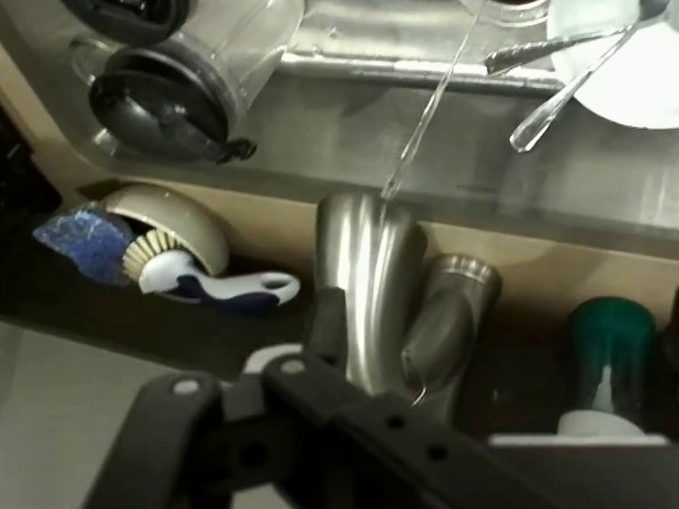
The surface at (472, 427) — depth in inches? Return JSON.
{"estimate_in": 19.4}

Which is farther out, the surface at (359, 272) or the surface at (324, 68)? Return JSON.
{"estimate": "surface at (324, 68)"}

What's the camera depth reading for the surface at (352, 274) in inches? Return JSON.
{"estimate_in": 9.7}

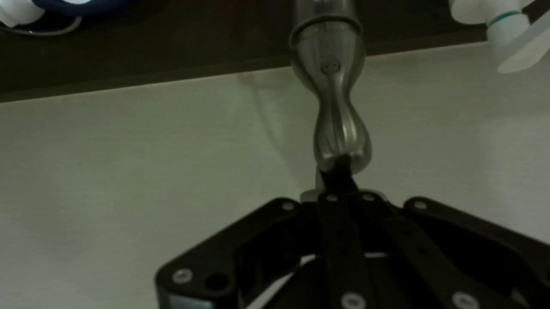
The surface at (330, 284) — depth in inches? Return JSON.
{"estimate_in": 2.9}

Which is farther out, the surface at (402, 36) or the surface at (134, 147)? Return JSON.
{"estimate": "surface at (134, 147)"}

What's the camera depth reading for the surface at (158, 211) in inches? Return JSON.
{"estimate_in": 13.6}

